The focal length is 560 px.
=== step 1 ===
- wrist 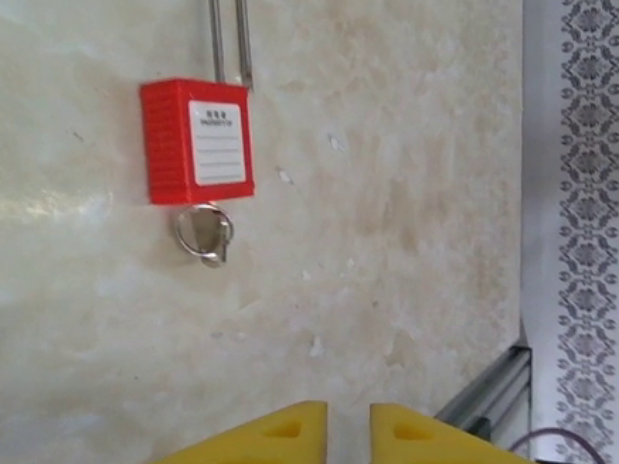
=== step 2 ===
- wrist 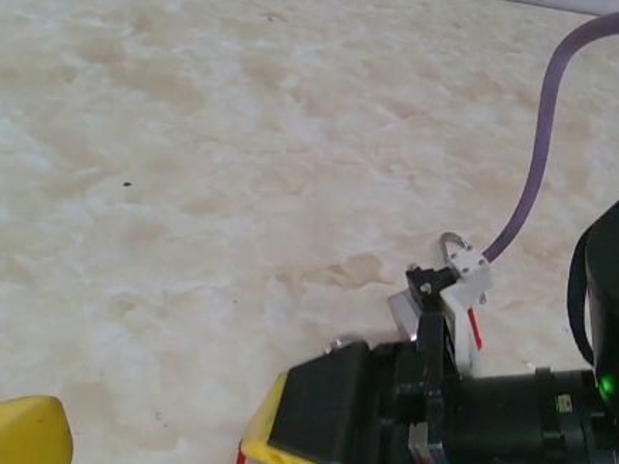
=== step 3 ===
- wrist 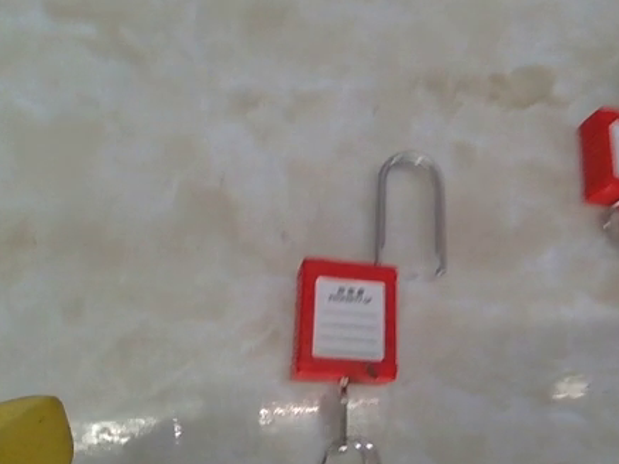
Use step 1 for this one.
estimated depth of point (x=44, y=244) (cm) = 18.0
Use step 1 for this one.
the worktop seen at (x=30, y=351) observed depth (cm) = 17.8
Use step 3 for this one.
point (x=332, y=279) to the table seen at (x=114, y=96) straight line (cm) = 12.8
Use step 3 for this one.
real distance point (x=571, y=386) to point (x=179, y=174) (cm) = 19.4
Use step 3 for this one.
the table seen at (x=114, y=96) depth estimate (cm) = 25.2
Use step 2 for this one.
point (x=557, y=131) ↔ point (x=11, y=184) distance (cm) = 47.9
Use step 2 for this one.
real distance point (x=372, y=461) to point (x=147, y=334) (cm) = 16.2
